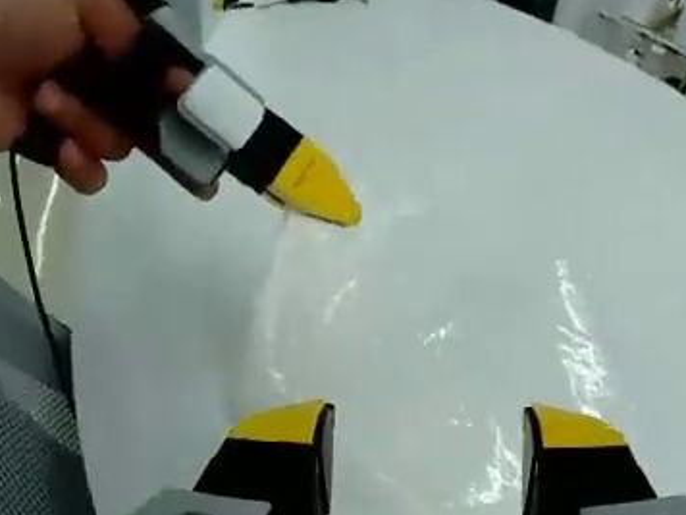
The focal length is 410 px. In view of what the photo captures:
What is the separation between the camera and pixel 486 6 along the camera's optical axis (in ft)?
3.67

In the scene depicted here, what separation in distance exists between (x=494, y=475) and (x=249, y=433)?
0.511 feet

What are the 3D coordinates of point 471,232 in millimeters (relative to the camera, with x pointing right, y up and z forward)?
(105, 20, 322)

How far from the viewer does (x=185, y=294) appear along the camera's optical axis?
0.27 meters

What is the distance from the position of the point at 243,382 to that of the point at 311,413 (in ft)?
0.46

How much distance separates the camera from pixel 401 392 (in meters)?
0.23

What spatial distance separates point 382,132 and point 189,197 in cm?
21.9

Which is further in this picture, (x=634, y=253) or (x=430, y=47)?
(x=430, y=47)

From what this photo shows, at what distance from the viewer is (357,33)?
708 mm

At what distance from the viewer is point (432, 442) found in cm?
20.4

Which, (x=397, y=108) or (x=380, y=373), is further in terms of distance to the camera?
(x=397, y=108)

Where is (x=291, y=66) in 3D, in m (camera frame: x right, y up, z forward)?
(-0.086, 0.280, 0.560)

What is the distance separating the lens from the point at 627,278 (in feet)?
0.94

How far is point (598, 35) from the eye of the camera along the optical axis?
76.28 inches

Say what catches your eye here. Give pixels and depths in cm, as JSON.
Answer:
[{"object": "tabletop", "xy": [677, 201], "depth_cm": 37.1}]

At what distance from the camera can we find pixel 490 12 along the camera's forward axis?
1051mm

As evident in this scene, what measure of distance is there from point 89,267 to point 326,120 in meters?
0.30

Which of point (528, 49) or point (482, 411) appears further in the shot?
point (528, 49)
